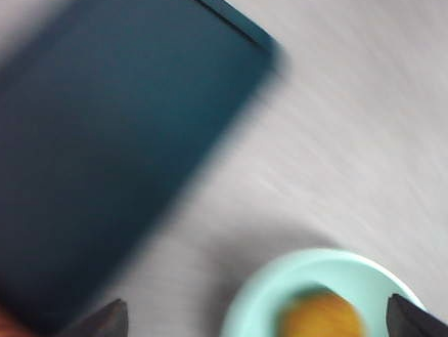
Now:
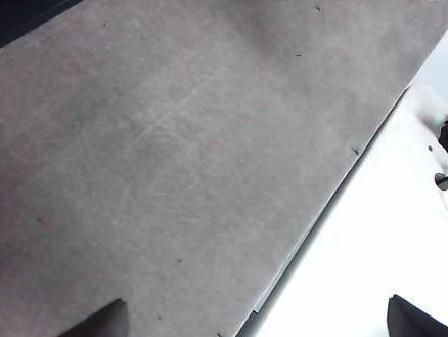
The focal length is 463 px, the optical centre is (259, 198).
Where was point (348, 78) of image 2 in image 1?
out of view
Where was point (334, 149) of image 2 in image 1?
out of view
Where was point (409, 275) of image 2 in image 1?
out of view
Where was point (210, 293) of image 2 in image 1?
out of view
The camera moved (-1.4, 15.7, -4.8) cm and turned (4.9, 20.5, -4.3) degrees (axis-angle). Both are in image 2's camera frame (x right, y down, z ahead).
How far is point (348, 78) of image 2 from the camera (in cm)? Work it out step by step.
Same point in image 1: out of view, so can't triangulate
Depth by eye: about 47.0 cm
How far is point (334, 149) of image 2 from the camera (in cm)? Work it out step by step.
Same point in image 1: out of view, so can't triangulate
Depth by eye: about 42.9 cm
